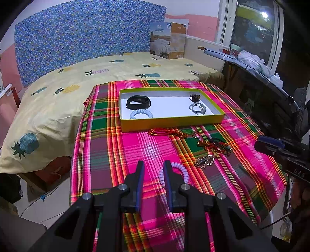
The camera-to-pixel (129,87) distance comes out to 41.0 centimetres.
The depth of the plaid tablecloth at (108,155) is 20.5 centimetres.
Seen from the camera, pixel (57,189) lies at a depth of 52.5 centimetres.
